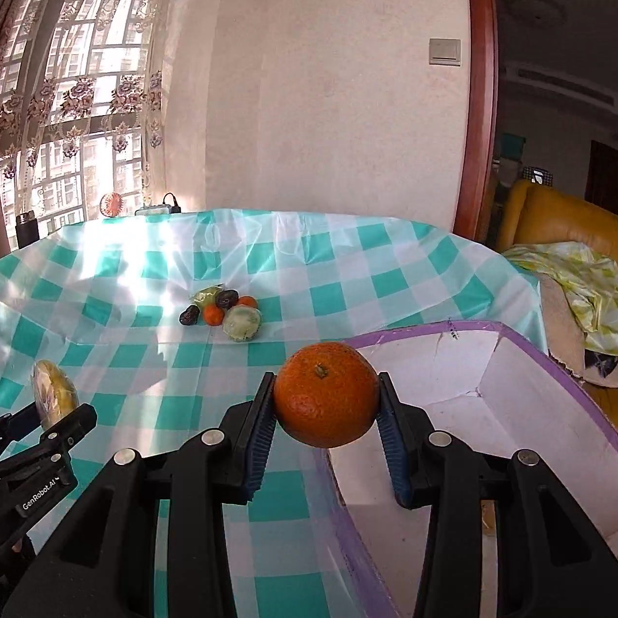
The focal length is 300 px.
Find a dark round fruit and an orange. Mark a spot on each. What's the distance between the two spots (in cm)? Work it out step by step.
Dark round fruit: pixel (189, 317), depth ~ 46.6 cm
Orange: pixel (327, 385), depth ~ 9.7 cm
Gap across the image ~ 22.8 cm
Depth gap = 46.6 - 9.7 = 36.9 cm
Straight-line distance = sqrt(gap across the image**2 + depth gap**2) = sqrt(22.8**2 + 36.9**2) = 43.4 cm
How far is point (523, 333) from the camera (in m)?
0.319
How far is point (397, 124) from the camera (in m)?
0.694
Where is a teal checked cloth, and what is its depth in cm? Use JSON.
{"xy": [94, 299], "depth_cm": 44.1}
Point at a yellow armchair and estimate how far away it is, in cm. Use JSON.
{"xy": [538, 213], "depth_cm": 102.3}
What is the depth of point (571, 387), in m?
0.224
